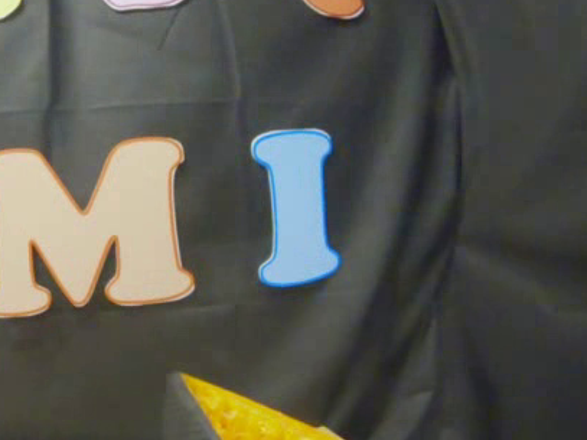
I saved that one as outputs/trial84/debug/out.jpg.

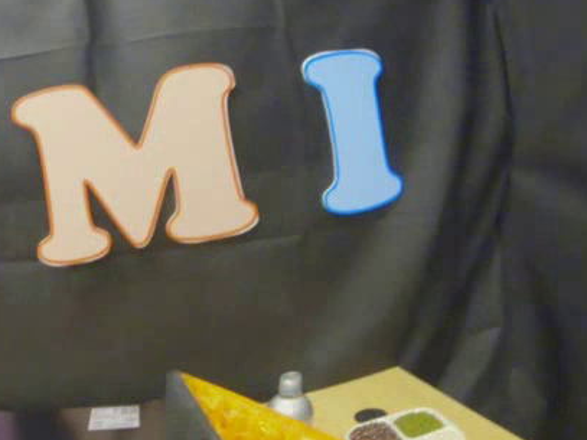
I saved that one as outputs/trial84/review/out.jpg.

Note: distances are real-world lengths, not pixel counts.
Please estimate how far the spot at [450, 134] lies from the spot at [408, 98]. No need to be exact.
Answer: roughly 0.12 meters
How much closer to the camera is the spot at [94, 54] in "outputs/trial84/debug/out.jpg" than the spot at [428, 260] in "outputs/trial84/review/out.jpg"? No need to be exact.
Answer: 0.16 meters
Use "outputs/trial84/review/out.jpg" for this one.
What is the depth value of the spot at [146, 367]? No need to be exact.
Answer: roughly 0.75 meters
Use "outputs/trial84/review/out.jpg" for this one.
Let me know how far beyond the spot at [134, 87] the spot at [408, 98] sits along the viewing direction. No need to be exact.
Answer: roughly 0.17 meters
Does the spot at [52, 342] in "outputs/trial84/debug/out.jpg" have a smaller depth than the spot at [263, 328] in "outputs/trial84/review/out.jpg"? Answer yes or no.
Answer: yes
